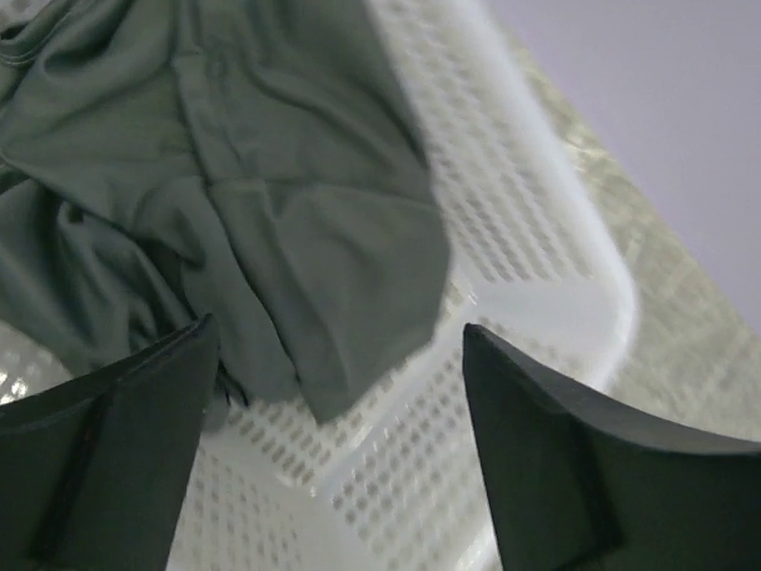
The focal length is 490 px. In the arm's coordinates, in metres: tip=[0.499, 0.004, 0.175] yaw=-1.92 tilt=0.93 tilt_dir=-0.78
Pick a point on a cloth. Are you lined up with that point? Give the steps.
Cloth: at (203, 150)
Going straight down, the gripper lands at: (255, 300)
Gap right in the image ≈ -0.020 m
Gap up in the image ≈ 0.068 m
Image right, in the arm's axes = (cos(yaw), sin(yaw)) = (cos(-1.92), sin(-1.92)) = (-0.342, -0.940)
Image up, in the arm's axes = (-sin(yaw), cos(yaw)) = (0.940, -0.342)
Move = gap right × image right + gap up × image up = -0.020 × (-0.342, -0.940) + 0.068 × (0.940, -0.342) = (0.071, -0.004) m
New position = tip + move = (0.499, 0.004) + (0.071, -0.004) = (0.570, 0.000) m
Length of the move = √(0.071² + (-0.004)²) = 0.071 m
Lined up (within 0.02 m)? 0.071 ≥ 0.02, so no
